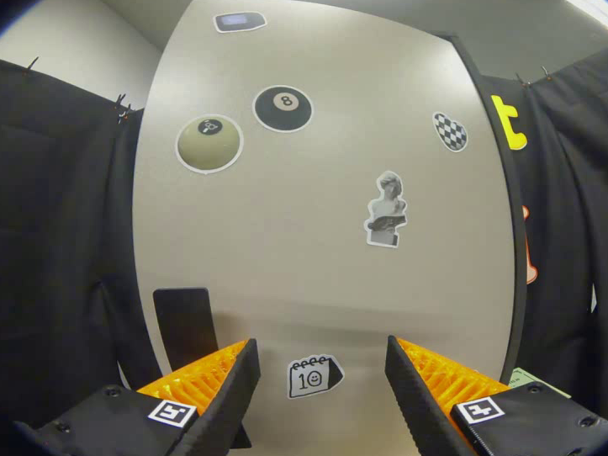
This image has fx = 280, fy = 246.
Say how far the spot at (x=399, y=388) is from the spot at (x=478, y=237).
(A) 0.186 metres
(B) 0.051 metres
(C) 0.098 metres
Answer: A
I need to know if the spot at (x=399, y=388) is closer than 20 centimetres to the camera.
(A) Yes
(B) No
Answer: A
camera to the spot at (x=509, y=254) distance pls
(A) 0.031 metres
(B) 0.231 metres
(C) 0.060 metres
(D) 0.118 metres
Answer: B
